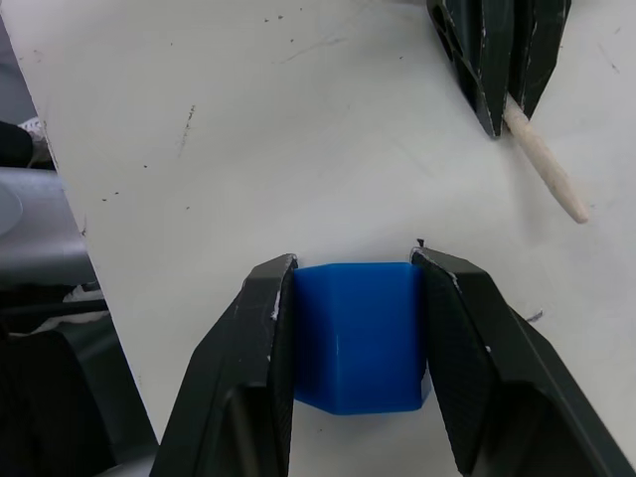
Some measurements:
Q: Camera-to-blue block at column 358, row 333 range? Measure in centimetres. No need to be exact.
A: roughly 8 cm
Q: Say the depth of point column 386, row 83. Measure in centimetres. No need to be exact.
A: roughly 12 cm
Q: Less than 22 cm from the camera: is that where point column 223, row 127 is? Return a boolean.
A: true
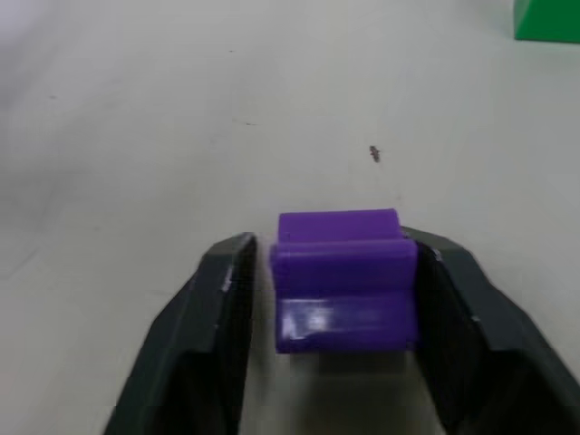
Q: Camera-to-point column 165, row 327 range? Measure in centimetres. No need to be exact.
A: roughly 6 cm
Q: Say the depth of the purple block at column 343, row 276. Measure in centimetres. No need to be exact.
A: roughly 8 cm
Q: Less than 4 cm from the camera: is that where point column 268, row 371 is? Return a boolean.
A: false
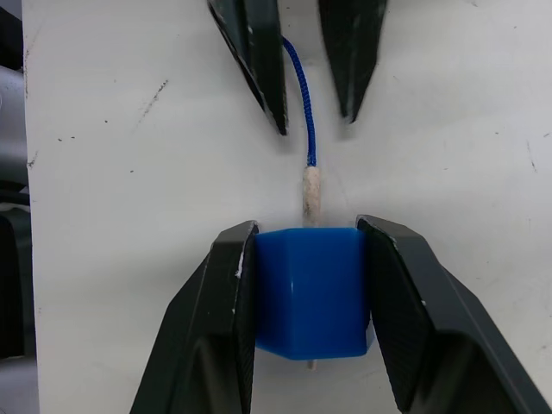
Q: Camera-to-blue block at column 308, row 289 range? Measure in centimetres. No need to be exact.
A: roughly 8 cm
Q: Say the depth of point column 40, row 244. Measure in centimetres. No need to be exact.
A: roughly 10 cm
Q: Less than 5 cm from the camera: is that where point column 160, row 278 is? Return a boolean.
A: false
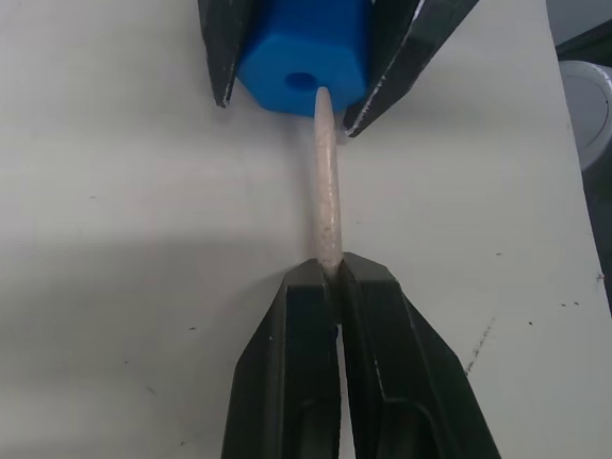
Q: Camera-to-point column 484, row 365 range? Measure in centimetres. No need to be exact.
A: roughly 11 cm
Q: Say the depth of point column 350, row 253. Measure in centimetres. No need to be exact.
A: roughly 10 cm
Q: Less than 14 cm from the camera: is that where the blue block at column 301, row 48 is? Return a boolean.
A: true
